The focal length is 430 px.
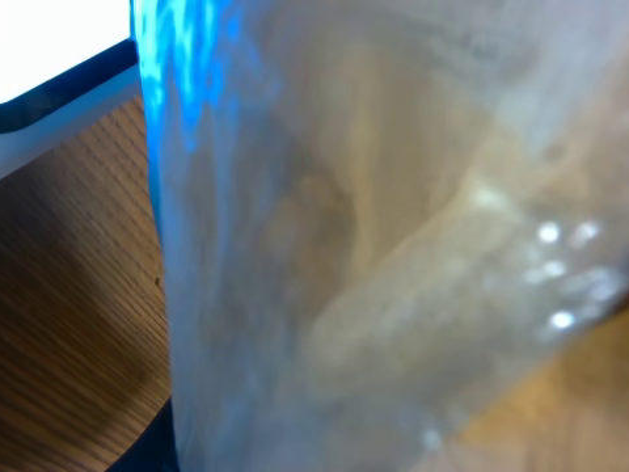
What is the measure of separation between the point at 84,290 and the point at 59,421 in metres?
0.054

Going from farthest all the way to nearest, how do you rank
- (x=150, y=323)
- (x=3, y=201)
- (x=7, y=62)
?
(x=150, y=323), (x=3, y=201), (x=7, y=62)

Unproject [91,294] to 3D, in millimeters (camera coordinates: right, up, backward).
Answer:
(-97, -25, -181)

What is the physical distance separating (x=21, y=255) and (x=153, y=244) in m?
0.061

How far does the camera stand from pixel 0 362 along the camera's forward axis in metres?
0.150

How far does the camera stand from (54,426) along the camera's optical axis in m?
0.166

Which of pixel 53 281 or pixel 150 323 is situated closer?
pixel 53 281

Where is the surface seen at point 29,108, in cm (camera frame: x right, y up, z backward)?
(-6.9, 3.1, -10.0)

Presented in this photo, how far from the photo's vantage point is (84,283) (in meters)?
0.178

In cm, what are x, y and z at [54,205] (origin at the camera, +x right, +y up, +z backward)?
(-10.6, 1.3, -16.8)

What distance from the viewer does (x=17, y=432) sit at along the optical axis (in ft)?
0.508

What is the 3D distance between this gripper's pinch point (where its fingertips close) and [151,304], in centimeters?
13.6

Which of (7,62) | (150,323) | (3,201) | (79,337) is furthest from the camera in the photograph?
(150,323)

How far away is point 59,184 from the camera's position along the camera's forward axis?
0.169 m

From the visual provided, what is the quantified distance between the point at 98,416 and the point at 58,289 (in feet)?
0.198

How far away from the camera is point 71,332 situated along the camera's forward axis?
0.567 feet

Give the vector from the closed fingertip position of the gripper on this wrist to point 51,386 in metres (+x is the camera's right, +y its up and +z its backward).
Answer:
(-0.101, -0.026, -0.071)

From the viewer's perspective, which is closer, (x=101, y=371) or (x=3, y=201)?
(x=3, y=201)

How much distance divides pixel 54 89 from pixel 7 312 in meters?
0.095

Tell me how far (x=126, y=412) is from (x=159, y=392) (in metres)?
0.019

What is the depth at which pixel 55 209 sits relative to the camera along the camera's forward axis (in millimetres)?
168

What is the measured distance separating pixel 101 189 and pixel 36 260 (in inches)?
1.63

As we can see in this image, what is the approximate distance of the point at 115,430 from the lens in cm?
19.0

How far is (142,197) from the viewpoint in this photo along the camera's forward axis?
20.4 centimetres

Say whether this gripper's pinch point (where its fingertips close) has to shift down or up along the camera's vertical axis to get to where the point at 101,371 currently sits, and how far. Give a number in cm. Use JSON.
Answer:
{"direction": "down", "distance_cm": 2.6}

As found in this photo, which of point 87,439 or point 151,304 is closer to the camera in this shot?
point 87,439
